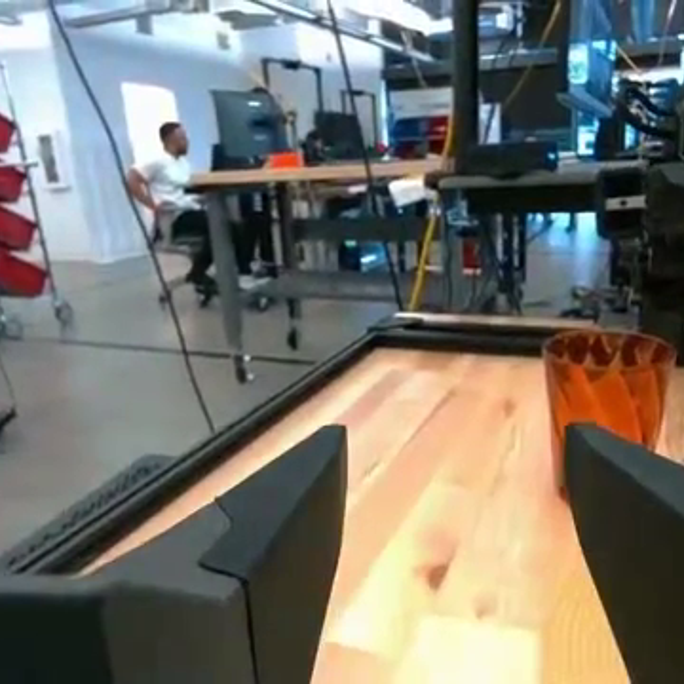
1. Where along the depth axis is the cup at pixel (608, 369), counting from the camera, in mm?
around 406 mm
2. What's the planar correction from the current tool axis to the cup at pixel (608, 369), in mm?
124 mm to the right / 96 mm down
